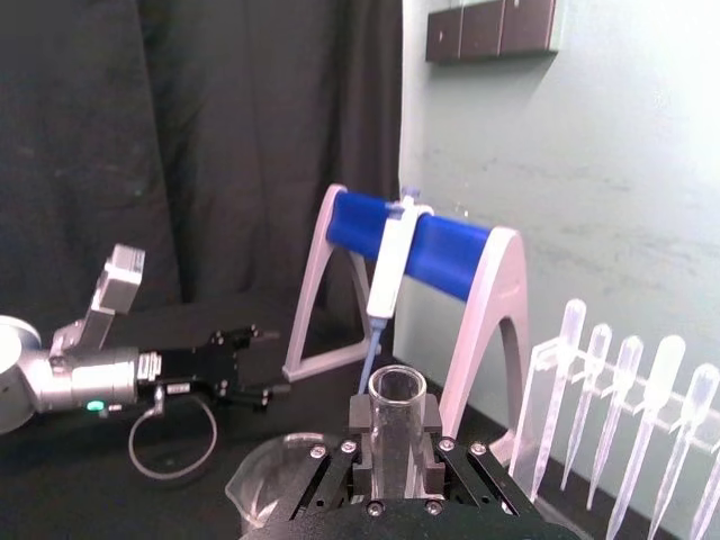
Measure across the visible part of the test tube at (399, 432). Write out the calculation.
Actual size: about 1.6 cm
Endpoints: (371, 432), (422, 432)
Apparent size = 422 - 371 = 51 px
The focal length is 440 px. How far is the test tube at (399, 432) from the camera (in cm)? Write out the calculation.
Distance = focal length * actual size / apparent size = 440 * 1.6 / 51 = 13.8 cm
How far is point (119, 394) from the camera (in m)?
0.419
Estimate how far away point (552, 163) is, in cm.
74.1
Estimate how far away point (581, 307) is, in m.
0.347
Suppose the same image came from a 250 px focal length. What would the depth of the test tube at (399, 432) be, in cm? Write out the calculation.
Distance = focal length * actual size / apparent size = 250 * 1.6 / 51 = 7.8 cm
